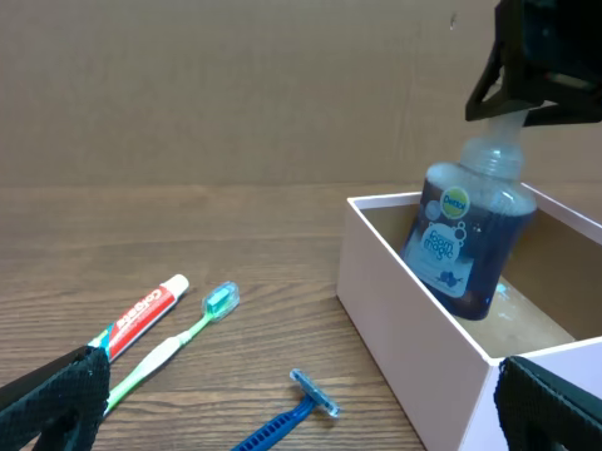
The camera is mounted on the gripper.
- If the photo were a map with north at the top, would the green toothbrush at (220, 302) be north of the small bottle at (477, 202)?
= no
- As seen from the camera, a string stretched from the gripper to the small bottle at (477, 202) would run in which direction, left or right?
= right
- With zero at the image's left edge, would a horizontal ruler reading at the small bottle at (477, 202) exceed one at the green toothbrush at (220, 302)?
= yes
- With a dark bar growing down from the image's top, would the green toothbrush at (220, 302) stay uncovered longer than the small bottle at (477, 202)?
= yes
